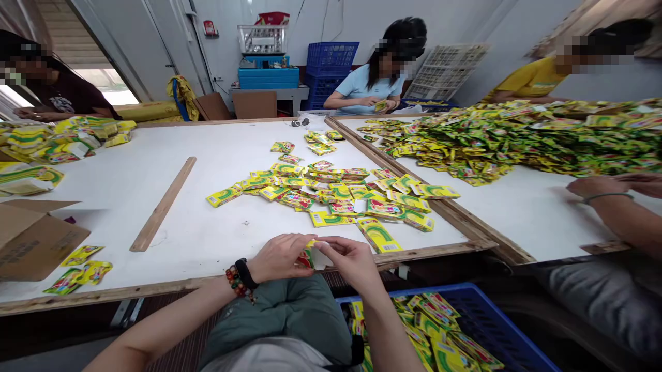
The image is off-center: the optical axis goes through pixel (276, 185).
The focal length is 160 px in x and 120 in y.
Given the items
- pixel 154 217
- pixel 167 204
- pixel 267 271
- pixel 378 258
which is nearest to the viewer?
pixel 267 271

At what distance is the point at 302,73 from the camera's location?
221.1 centimetres

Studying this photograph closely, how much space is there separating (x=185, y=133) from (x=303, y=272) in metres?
1.05

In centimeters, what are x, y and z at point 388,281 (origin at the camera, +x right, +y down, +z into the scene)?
(63.2, 71.6, 90.9)

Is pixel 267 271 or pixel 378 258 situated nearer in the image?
pixel 267 271

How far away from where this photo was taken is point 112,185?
582 mm

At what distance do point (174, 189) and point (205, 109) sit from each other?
6.729 feet

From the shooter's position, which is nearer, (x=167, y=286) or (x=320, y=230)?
(x=167, y=286)

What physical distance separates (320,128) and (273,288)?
1.07 m

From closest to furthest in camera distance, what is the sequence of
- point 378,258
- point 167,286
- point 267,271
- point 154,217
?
point 267,271, point 167,286, point 378,258, point 154,217

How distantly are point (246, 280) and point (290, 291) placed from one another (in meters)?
0.32

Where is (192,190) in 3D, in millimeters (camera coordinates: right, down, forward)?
(-298, 21, 578)

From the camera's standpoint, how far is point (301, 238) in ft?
0.96

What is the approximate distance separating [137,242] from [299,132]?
3.071 ft

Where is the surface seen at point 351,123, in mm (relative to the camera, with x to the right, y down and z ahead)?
(739, -804, 1573)

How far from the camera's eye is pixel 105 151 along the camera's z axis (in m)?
0.80

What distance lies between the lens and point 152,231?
0.43m

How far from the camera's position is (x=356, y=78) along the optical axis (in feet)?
3.37

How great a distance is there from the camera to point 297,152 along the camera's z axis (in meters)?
0.76

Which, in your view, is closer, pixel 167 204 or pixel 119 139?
pixel 167 204

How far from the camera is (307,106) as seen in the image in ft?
7.99

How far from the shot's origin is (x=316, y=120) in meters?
1.09

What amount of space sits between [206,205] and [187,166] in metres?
0.29
